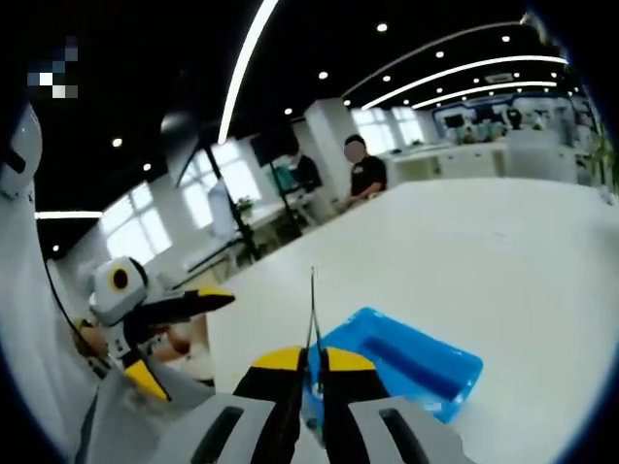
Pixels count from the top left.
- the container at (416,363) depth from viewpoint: 17 cm
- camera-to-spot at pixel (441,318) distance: 22 cm
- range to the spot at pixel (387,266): 41 cm
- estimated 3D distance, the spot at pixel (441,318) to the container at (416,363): 8 cm
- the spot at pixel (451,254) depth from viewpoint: 34 cm
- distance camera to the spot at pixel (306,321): 34 cm
